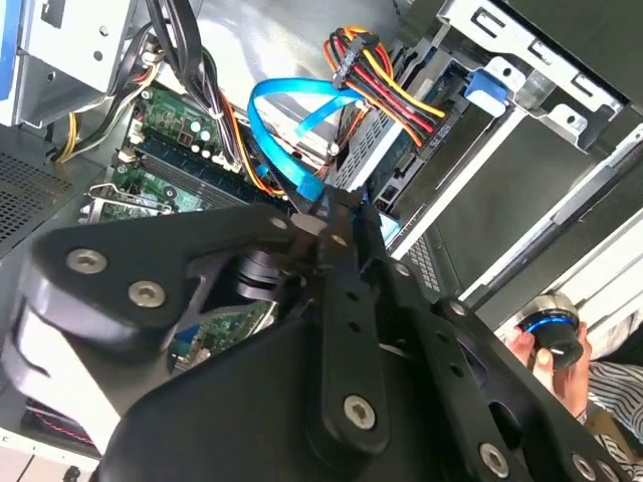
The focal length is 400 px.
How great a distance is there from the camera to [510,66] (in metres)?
0.155

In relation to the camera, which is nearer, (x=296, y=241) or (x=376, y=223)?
(x=296, y=241)

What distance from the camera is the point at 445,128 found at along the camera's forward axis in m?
0.175

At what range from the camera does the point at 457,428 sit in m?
0.069

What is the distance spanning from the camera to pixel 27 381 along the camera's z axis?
2.92 inches

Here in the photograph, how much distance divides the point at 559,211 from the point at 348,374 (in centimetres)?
15.7

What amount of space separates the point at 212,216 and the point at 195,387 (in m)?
0.047

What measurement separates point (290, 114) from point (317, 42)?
58 millimetres

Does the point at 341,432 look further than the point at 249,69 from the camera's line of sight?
No

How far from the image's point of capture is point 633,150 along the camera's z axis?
16.2 cm

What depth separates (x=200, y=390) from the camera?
6.2 centimetres

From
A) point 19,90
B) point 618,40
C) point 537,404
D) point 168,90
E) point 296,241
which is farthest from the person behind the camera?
point 168,90

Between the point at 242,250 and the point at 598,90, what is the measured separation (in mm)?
146

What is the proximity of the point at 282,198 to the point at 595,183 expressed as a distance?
9.00 inches

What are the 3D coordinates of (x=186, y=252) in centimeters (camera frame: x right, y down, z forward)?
(-2.8, 0.3, 8.4)

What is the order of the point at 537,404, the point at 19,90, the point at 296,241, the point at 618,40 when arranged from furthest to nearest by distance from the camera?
the point at 19,90 → the point at 618,40 → the point at 296,241 → the point at 537,404

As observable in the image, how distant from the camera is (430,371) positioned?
0.267ft

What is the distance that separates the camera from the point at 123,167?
0.338 metres

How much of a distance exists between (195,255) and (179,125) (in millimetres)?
265

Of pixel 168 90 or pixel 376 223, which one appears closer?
pixel 376 223

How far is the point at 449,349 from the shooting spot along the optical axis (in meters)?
0.089

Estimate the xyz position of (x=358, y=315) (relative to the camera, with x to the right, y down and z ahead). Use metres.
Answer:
(0.008, 0.017, 0.086)

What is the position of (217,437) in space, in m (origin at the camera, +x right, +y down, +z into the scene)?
(-0.015, 0.028, 0.057)
